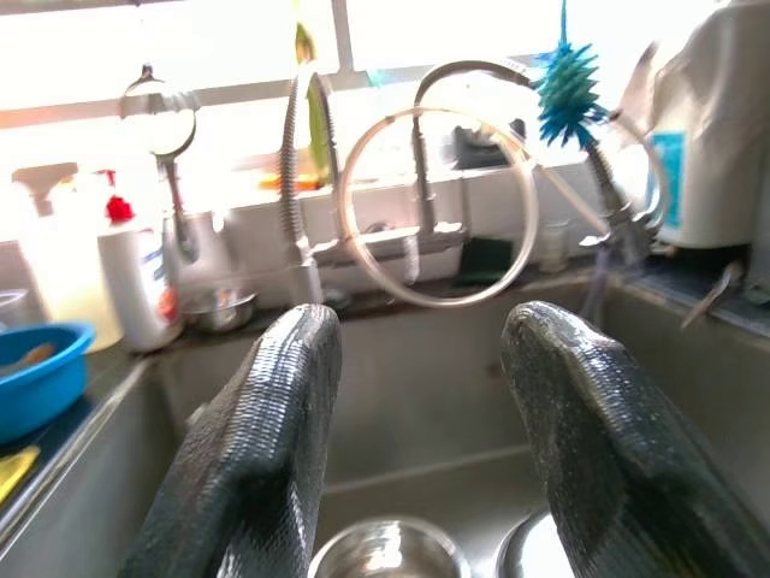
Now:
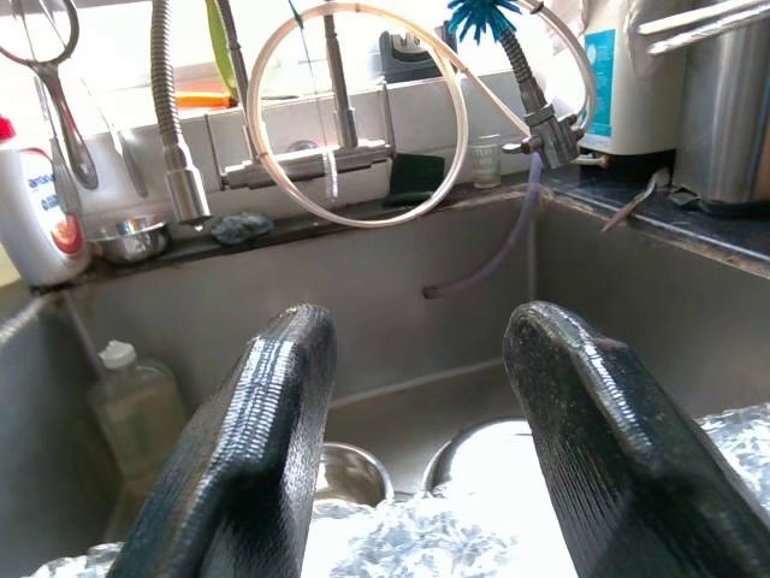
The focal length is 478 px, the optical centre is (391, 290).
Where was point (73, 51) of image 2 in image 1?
[191, 143]
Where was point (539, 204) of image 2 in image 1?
[606, 290]
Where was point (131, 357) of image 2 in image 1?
hidden
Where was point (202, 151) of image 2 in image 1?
hidden
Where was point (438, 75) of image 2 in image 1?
[507, 165]
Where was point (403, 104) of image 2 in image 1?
[479, 192]
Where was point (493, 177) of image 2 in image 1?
[560, 262]
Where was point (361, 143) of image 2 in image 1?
[439, 227]
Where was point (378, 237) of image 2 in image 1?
[449, 316]
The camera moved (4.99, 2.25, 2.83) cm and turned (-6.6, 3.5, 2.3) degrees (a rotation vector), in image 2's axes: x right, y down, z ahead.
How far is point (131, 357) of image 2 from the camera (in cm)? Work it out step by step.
Match in image 1: hidden, so can't triangulate
Depth ≈ 47.1 cm
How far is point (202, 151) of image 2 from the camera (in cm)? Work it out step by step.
Match in image 1: hidden, so can't triangulate
Depth ≈ 51.1 cm
